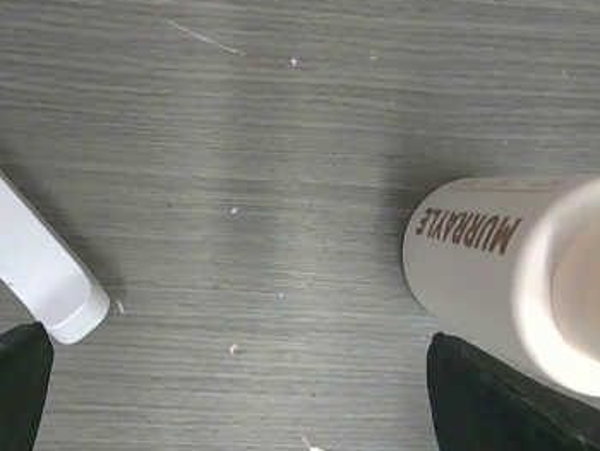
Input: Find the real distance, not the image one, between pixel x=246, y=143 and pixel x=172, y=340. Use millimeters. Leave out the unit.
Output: 98
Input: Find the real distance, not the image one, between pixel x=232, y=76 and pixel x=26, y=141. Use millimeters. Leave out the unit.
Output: 97
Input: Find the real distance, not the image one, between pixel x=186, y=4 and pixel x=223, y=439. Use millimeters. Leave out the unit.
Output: 203
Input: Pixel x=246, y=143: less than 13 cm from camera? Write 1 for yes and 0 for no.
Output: 0
